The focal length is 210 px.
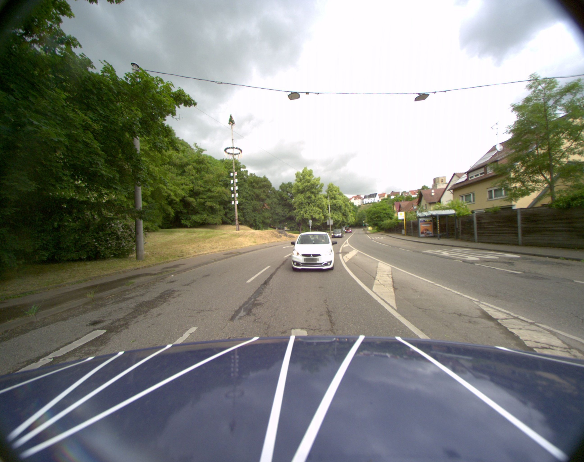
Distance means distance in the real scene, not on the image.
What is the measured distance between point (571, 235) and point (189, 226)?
41.5 m

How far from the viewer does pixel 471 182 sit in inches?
1052

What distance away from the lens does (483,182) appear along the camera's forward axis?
25371 mm

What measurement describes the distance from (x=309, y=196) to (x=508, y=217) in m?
35.0

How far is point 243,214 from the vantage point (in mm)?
47518

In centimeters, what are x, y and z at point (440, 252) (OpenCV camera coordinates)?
(887, 117, 1234)

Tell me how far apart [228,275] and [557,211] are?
15270 millimetres

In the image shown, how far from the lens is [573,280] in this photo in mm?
5786

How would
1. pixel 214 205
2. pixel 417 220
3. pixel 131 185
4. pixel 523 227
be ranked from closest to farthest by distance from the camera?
pixel 131 185 → pixel 523 227 → pixel 417 220 → pixel 214 205

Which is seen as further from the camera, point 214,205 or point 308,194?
point 308,194

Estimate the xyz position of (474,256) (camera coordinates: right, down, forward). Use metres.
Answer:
(9.11, 1.17, 10.31)

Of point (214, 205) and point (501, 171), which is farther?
point (214, 205)

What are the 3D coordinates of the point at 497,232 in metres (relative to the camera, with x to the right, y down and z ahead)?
(12.70, -0.06, 12.73)

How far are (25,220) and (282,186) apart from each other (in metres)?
62.6

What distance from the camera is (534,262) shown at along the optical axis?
8.35 metres

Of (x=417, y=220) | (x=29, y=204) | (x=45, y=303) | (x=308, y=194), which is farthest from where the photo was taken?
(x=308, y=194)

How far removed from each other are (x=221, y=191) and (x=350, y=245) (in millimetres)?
27199

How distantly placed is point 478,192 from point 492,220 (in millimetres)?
17672

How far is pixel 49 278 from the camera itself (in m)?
7.33

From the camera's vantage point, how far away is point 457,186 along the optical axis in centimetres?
2932

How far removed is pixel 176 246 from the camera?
50.8 feet

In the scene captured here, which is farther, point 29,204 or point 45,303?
point 29,204

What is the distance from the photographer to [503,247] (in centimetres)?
1203
